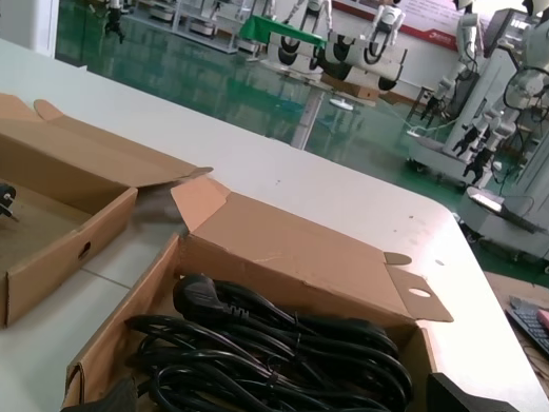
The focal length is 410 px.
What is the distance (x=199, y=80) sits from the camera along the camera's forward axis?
3648 millimetres

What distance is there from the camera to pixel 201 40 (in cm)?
465.0

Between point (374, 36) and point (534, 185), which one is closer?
point (534, 185)

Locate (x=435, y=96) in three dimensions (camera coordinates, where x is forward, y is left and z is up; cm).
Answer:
(260.9, -100.9, 68.7)

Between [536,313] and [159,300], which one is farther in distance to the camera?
[536,313]

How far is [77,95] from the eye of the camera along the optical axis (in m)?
0.744

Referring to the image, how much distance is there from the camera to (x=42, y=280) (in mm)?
316

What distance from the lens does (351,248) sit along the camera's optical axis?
1.683 ft

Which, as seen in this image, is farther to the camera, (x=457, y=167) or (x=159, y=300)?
(x=457, y=167)

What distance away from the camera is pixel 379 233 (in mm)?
625

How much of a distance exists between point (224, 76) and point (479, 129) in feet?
8.465

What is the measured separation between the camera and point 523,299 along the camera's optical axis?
121.7 centimetres

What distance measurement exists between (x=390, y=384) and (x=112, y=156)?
17.50 inches

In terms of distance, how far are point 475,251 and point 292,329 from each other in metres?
1.885

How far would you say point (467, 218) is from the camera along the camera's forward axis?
77.48 inches

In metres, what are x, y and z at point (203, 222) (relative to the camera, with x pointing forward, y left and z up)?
(0.431, 0.074, -0.018)

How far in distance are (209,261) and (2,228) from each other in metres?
0.199
